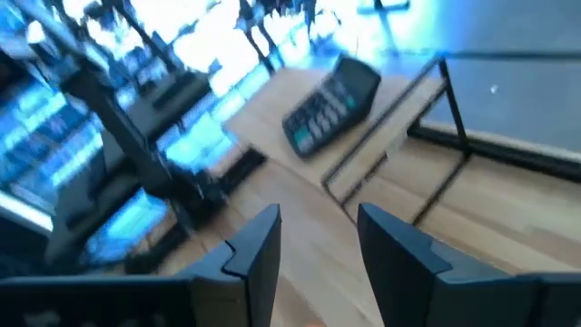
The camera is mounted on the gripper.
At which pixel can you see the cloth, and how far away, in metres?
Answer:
not in view
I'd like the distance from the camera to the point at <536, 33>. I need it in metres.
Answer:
1.67
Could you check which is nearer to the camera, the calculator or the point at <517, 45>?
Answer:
calculator
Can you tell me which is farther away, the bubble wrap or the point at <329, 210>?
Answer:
not in the image
